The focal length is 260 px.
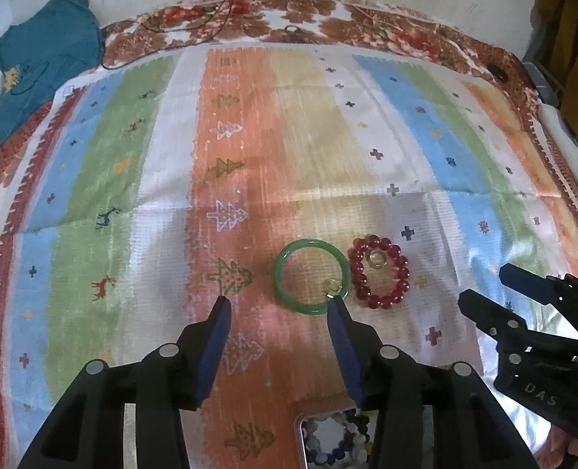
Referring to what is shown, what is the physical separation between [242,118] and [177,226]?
7.11 inches

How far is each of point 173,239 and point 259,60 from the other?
0.386 meters

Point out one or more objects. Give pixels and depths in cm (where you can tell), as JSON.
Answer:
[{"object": "floral bedspread", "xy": [307, 17]}, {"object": "striped cloth", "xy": [316, 139], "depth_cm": 32.0}]

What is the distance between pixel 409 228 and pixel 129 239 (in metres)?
0.306

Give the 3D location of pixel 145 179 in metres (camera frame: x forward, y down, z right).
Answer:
(0.270, -0.066, -0.171)

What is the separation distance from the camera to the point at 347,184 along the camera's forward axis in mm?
289

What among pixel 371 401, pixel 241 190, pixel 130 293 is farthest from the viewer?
pixel 241 190

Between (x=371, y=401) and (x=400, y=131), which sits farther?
(x=400, y=131)

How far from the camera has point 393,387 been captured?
62 mm

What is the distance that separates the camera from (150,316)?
0.665ft

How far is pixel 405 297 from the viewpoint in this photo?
0.237m

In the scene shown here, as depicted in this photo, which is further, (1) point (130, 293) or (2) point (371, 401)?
(1) point (130, 293)

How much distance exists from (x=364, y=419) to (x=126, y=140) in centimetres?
44.1

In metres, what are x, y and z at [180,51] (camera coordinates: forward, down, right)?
(0.426, -0.403, -0.231)

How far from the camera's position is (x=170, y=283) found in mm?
219

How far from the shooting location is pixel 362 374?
0.235 ft

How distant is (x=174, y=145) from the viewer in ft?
0.978

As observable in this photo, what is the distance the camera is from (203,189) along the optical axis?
27.2 centimetres
